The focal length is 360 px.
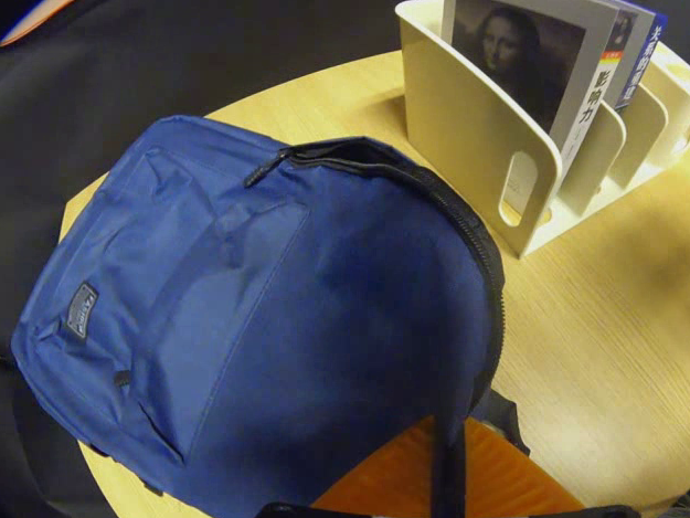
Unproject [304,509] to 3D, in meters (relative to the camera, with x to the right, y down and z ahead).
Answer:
(-0.016, 0.070, 0.068)

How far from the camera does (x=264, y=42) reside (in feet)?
0.942

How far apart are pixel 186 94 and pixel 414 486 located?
1.267 feet

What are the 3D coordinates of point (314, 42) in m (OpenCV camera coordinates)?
(-0.050, -0.256, 0.309)

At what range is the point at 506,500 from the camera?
6.8 centimetres

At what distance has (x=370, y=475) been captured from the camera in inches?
3.58

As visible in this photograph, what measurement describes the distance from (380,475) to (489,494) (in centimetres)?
3.4

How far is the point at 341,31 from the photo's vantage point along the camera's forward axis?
0.307 m

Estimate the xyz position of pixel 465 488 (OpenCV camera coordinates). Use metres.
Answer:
(0.030, 0.076, 0.078)

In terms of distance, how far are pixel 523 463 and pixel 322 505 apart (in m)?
0.066

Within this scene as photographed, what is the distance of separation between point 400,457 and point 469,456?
2.4 cm

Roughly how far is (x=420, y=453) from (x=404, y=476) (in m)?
0.016

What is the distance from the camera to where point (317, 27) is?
0.293 m

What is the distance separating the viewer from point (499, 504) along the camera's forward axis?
0.067m

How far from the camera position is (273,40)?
0.947 ft

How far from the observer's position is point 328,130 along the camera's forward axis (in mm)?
303

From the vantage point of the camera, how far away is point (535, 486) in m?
0.071

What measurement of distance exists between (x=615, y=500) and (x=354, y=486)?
0.739ft
